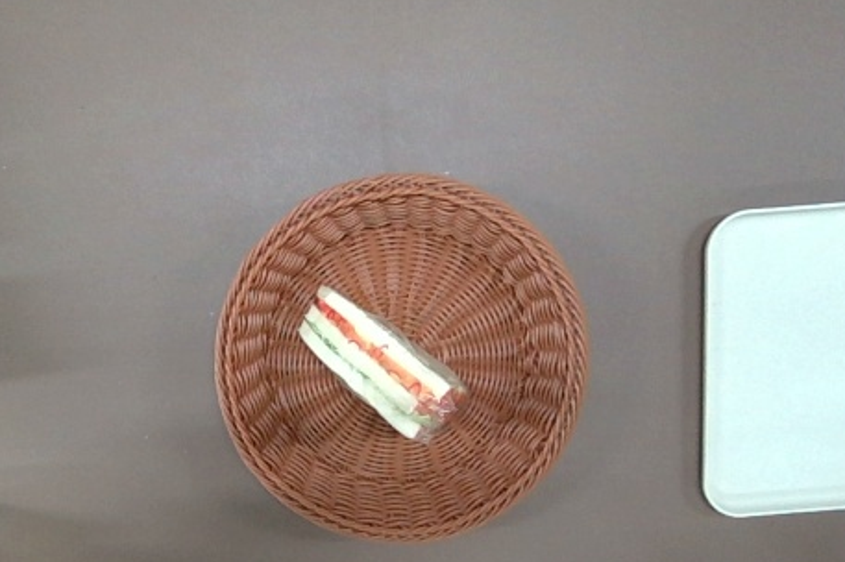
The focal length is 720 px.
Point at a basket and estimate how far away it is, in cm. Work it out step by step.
Location: (285, 416)
Edge pixels: (215, 357), (587, 357)
Size in pixels = 587 − 215 = 372 px
Real size ≈ 29.1 cm
Depth = focal length × real size ÷ size in pixels = 720 × 29.1 ÷ 372 = 56.3 cm
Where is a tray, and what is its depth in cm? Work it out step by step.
Location: (821, 357)
Edge pixels: (816, 206), (816, 511)
Size in pixels = 511 − 206 = 305 px
Real size ≈ 26.6 cm
Depth = focal length × real size ÷ size in pixels = 720 × 26.6 ÷ 305 = 62.8 cm
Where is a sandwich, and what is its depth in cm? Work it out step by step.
Location: (381, 365)
Edge pixels: (353, 391), (399, 333)
Size in pixels = √((399 − 353)² + (391 − 333)²) = 74 px
Real size ≈ 5.4 cm
Depth = focal length × real size ÷ size in pixels = 720 × 5.4 ÷ 74 = 52.5 cm
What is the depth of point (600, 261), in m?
0.601
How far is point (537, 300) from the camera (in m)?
0.574
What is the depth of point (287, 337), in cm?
60.3
